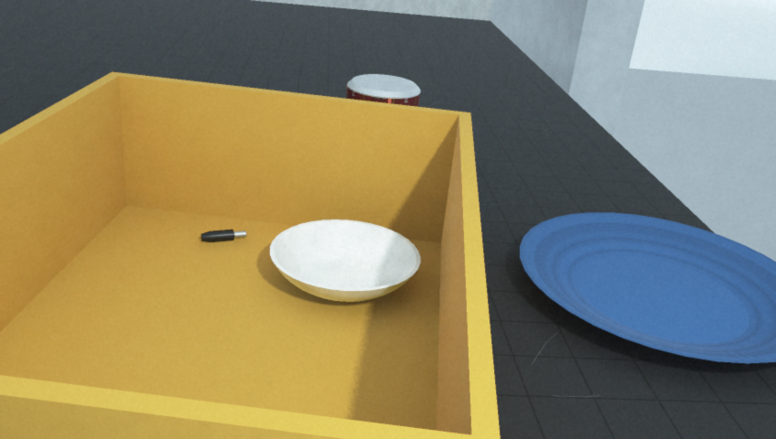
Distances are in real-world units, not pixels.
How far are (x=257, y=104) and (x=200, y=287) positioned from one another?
0.161 m

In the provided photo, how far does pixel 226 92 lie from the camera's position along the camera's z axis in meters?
0.602

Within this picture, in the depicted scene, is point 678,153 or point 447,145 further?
point 678,153

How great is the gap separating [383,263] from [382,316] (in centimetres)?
6.7

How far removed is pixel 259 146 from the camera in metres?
0.620

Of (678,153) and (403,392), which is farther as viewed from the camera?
(678,153)

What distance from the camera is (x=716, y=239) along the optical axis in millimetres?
663

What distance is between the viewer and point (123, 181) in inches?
25.12

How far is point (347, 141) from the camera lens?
61.2cm

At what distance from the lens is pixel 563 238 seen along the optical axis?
25.54 inches

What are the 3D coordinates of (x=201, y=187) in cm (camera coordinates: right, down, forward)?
(-16.2, -2.7, 64.0)

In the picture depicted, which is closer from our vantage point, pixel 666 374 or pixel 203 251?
pixel 666 374

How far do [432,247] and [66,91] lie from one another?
1.907 ft

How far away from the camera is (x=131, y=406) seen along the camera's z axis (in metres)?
0.247

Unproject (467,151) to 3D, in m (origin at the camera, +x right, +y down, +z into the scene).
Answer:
(0.056, -0.048, 0.515)

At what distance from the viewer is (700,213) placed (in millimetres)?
2693

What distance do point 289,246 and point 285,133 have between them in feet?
0.329
